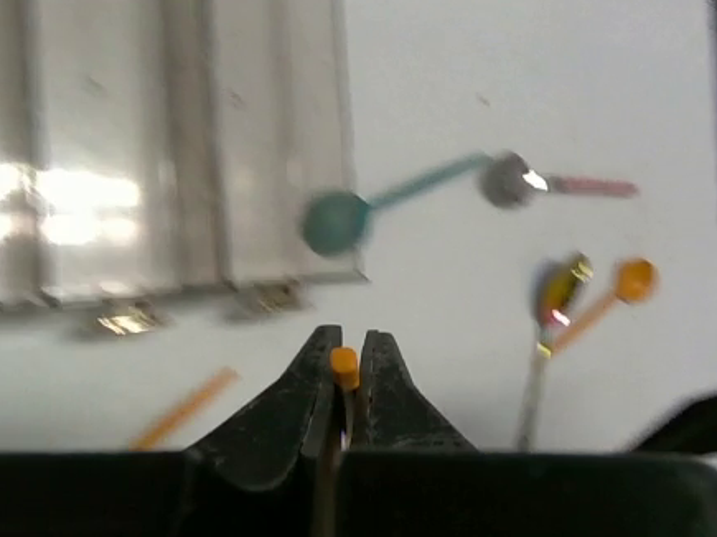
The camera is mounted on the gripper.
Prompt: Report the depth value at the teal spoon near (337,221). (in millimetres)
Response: 412 mm

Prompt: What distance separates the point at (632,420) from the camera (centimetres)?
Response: 60.2 cm

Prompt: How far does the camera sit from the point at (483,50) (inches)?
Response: 20.0 in

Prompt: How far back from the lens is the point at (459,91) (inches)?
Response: 19.3 in

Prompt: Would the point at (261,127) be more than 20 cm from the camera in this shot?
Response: Yes

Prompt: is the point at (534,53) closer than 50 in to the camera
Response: Yes

